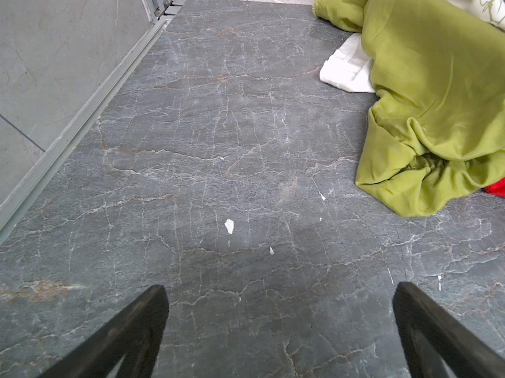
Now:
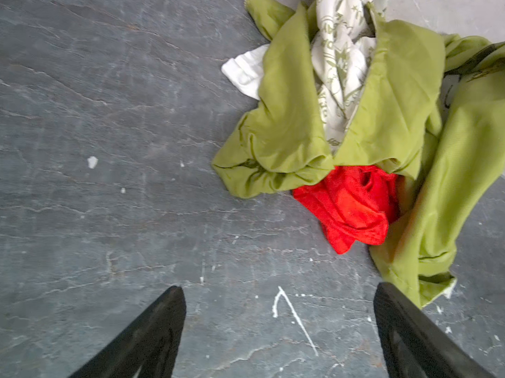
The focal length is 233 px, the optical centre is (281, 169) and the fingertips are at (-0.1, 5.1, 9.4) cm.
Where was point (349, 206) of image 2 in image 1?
out of view
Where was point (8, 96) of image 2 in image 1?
[141, 183]
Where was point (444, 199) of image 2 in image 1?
out of view
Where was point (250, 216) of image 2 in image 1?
[441, 240]
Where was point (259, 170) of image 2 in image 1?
[437, 166]
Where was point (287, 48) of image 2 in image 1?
[396, 7]
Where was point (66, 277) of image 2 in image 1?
out of view
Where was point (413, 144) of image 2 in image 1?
out of view
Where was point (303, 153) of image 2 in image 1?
out of view
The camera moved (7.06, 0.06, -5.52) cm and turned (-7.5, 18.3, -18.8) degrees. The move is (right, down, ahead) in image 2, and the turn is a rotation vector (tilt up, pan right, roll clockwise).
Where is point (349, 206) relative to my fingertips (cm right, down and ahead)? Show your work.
Same point in image 1: out of view, so can't triangulate
Estimated depth ≈ 24.4 cm
Right of the camera ≈ 7.1 cm
Down from the camera ≈ 3.7 cm
From the fingertips = (right, down, depth) - fingertips = (7.1, 3.7, 24.4) - (-0.1, 5.1, 9.4) = (7.2, -1.4, 15.0) cm
Would closing now pinch that exact spot? no
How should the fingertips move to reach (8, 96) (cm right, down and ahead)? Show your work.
Same point in image 1: (141, 183)
Lens distortion: small, but non-square pixels can throw off triangulation
Estimated depth ≈ 19.1 cm
Right of the camera ≈ -22.5 cm
Down from the camera ≈ -5.5 cm
From the fingertips = (right, down, depth) - fingertips = (-22.5, -5.5, 19.1) - (-0.1, 5.1, 9.4) = (-22.4, -10.6, 9.7) cm
Would closing now pinch that exact spot? no
